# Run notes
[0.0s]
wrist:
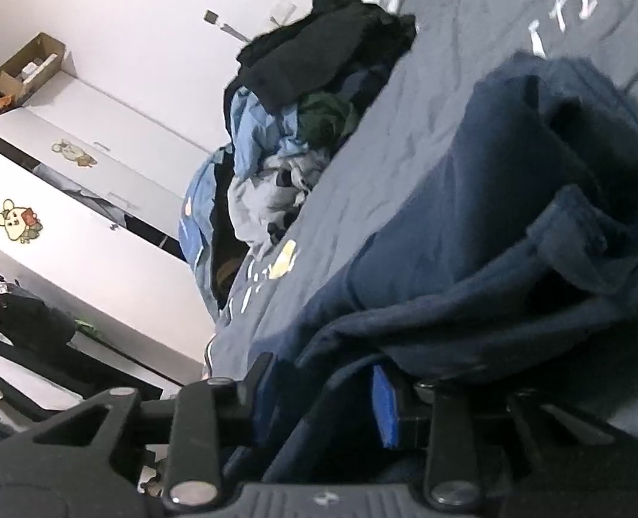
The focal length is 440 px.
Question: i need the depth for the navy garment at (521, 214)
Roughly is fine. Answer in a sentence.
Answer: Seen from the camera, the navy garment at (521, 214) lies at a depth of 0.1 meters.

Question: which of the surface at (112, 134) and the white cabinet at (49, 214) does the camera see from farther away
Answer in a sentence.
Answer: Of the surface at (112, 134) and the white cabinet at (49, 214), the more distant from the viewpoint is the surface at (112, 134).

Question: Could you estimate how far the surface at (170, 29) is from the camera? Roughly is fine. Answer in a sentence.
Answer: From the viewpoint of this photo, the surface at (170, 29) is 1.9 meters away.

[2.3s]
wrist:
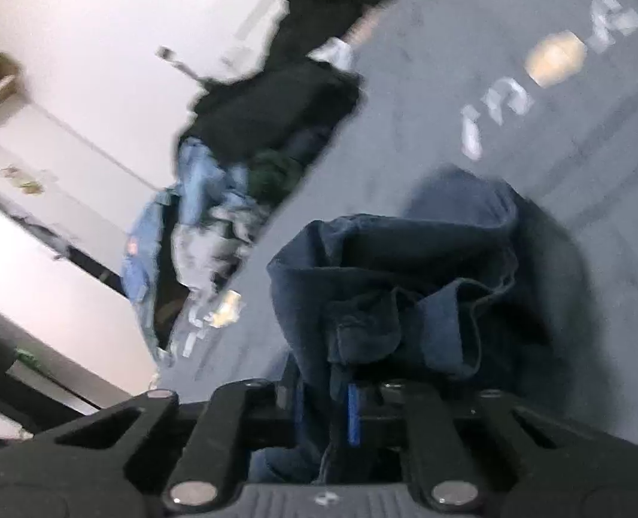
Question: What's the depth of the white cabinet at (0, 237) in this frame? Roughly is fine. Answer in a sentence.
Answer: The camera is separated from the white cabinet at (0, 237) by 1.6 meters.

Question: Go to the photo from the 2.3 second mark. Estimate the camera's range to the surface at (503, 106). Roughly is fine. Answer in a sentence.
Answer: In camera coordinates, the surface at (503, 106) has a depth of 0.3 meters.

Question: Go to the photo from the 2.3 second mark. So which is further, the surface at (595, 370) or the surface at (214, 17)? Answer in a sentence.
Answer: From the camera's viewpoint, the farther of the surface at (595, 370) and the surface at (214, 17) is the surface at (214, 17).

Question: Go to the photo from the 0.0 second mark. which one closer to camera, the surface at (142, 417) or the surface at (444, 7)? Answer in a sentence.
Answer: Between the surface at (142, 417) and the surface at (444, 7), the one more in the foreground is the surface at (142, 417).

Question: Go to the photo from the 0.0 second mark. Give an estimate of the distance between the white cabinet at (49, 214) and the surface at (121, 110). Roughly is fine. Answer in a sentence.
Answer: The segment joining the white cabinet at (49, 214) and the surface at (121, 110) has a length of 0.9 meters.

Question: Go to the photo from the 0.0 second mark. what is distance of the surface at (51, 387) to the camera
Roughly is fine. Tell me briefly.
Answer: The depth at the surface at (51, 387) is 1.6 meters.

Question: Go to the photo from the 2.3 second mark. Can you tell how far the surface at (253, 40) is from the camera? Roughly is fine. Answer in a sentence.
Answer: The estimated depth of the surface at (253, 40) from the camera is 1.7 meters.

